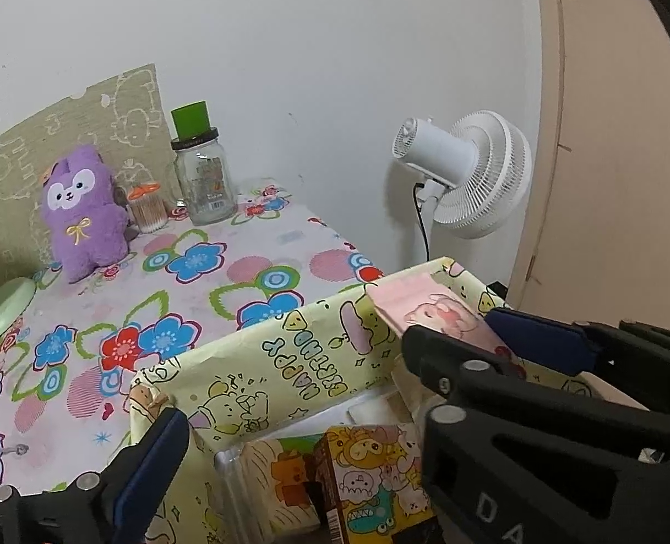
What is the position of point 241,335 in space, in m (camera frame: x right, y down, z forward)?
(-0.046, 0.031, 0.160)

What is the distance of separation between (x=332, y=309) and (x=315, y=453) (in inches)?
2.94

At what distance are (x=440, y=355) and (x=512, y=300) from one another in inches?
54.00

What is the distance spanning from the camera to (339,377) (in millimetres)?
197

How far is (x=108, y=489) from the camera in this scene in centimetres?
5.3

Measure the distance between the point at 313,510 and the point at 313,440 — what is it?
41 mm

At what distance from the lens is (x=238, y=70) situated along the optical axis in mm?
523

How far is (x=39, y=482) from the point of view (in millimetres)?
163

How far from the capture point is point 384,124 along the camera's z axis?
0.72 meters

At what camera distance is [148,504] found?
60mm

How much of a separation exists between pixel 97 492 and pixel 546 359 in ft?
0.50

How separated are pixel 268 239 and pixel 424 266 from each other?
28.0 cm

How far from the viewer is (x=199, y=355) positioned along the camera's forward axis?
151mm

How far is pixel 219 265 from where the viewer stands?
0.40 meters

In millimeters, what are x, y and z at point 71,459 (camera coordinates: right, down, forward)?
(-221, 149, 187)

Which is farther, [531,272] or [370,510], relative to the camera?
[531,272]

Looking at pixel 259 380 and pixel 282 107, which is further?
pixel 282 107

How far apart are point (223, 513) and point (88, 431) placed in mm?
165

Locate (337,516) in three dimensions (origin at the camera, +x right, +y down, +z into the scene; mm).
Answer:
(3, 103, 116)

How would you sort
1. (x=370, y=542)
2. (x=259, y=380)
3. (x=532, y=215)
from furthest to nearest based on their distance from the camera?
(x=532, y=215) → (x=259, y=380) → (x=370, y=542)

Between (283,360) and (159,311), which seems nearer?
(283,360)

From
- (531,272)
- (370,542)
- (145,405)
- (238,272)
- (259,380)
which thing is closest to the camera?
(370,542)

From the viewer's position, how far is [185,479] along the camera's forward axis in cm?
12.7
